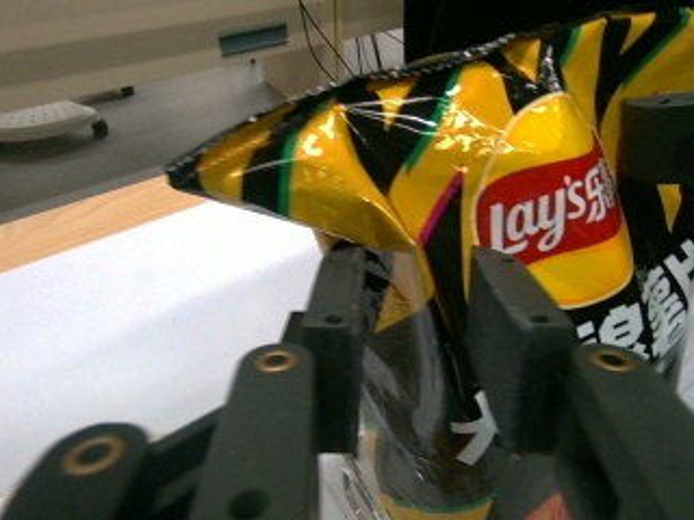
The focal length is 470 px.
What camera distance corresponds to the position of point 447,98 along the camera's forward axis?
0.099 metres

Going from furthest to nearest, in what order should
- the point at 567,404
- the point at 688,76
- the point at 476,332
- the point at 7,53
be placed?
1. the point at 7,53
2. the point at 688,76
3. the point at 476,332
4. the point at 567,404

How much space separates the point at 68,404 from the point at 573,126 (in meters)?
0.277

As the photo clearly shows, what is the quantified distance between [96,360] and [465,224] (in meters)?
0.257

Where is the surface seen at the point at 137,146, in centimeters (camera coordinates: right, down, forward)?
(-72.2, -39.4, 165.9)

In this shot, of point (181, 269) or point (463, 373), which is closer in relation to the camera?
point (463, 373)

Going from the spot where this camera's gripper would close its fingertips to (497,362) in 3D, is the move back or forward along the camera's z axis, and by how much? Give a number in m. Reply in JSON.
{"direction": "back", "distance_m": 0.032}

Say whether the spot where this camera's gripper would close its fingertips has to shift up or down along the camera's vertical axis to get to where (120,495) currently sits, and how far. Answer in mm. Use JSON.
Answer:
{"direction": "down", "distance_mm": 18}

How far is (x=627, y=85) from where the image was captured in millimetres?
123

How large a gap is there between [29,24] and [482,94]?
1.352 metres

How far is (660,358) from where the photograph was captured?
133 mm

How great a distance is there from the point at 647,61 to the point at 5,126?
189.7 centimetres

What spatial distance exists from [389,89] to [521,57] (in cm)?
3.2

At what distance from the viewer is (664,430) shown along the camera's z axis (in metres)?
0.053

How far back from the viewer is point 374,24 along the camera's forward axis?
1.525 m

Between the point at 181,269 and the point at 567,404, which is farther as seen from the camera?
the point at 181,269

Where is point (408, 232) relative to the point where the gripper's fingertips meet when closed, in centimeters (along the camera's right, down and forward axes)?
(-0.2, -1.3, -1.4)

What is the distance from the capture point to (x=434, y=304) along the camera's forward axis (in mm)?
100

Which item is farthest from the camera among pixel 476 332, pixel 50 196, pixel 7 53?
pixel 50 196

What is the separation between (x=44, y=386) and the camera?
0.267 meters

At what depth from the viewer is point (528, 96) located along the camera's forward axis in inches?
3.91

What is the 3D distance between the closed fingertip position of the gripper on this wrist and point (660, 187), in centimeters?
8.5

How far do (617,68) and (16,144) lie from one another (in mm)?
2010

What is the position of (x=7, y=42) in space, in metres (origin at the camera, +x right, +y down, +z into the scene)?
(-0.771, -0.496, 1.101)

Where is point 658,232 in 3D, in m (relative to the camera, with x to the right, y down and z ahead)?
(0.092, -0.008, 0.133)

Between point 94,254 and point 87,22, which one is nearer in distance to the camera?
point 94,254

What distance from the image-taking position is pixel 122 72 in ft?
4.147
